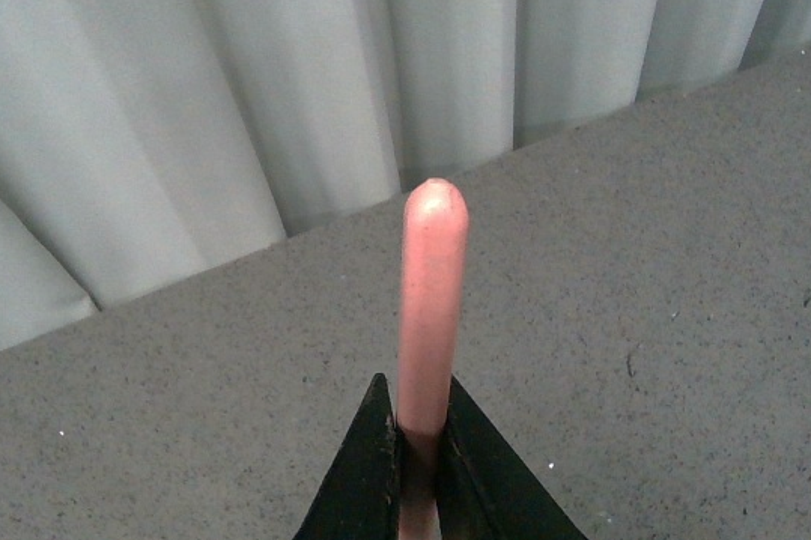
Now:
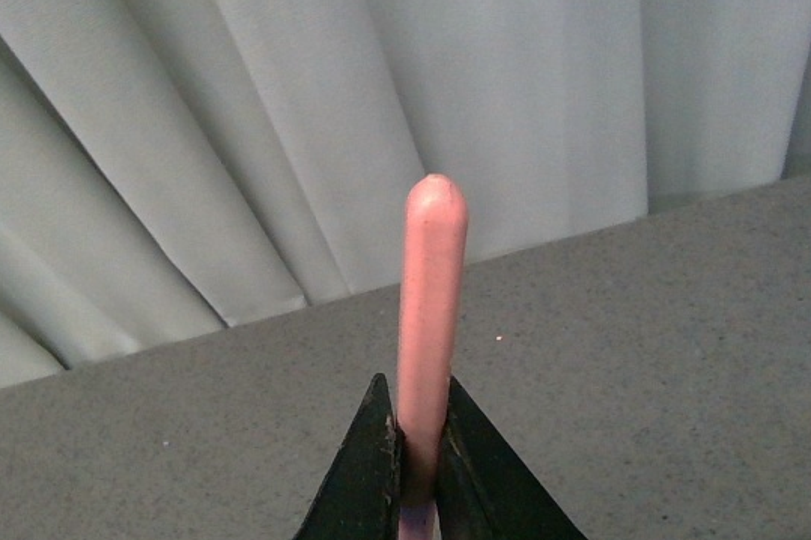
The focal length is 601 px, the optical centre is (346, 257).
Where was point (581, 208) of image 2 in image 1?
[207, 241]
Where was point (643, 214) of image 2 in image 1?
[277, 239]
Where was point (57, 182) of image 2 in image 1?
out of view
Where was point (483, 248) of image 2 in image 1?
[122, 290]
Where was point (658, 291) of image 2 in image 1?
[277, 319]
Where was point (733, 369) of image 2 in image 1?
[330, 393]
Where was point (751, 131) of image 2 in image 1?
[354, 154]
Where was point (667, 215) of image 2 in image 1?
[296, 240]
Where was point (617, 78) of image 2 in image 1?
[195, 113]
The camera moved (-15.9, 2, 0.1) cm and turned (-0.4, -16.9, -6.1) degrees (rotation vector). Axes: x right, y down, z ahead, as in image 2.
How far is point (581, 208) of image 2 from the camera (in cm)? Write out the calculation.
Match in image 1: (207, 241)
Lens distortion: small
Corrected for the turn = (207, 241) rotated by (0.4, 16.9, 6.1) degrees = (389, 232)
Parallax in x = 389 − 581 = -192 px
Pixels from centre = 389 − 346 = 43 px
Depth = (focal length × move right − pixels from centre × move ahead) ÷ parallax = (601 × (-15.9) − 43 × 0.1) ÷ (-192) = (-9555.9 − 4.3) ÷ (-192) = -9560.2 ÷ (-192) = 49.8 cm
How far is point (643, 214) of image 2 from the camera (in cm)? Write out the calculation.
Match in image 1: (277, 239)
Lens distortion: small
Corrected for the turn = (277, 239) rotated by (0.4, 16.9, 6.1) degrees = (458, 237)
Parallax in x = 458 − 643 = -185 px
Pixels from centre = 458 − 346 = 112 px
Depth = (focal length × move right − pixels from centre × move ahead) ÷ parallax = (601 × (-15.9) − 112 × 0.1) ÷ (-185) = (-9555.9 − 11.2) ÷ (-185) = -9567.1 ÷ (-185) = 51.7 cm
